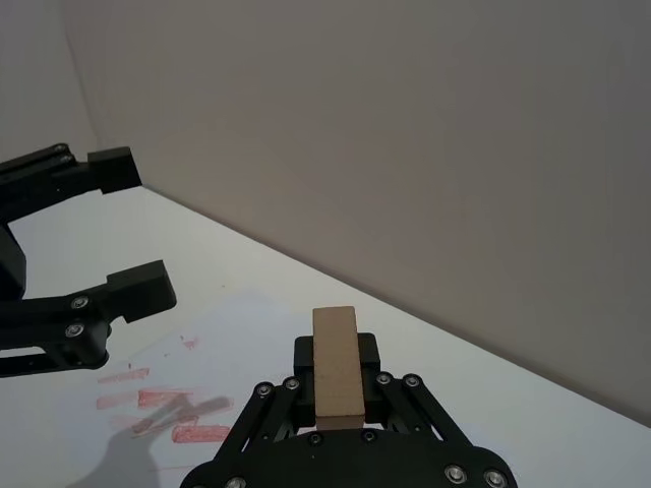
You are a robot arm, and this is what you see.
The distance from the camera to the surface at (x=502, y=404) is three hundred twenty-two millimetres.
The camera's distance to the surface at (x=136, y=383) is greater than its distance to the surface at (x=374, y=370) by one hundred seventy-eight millimetres.
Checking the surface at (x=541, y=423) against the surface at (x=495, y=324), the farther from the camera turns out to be the surface at (x=495, y=324).
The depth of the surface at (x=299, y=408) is one hundred forty millimetres.
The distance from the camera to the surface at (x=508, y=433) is three hundred millimetres.
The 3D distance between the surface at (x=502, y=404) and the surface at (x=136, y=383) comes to three hundred one millimetres.
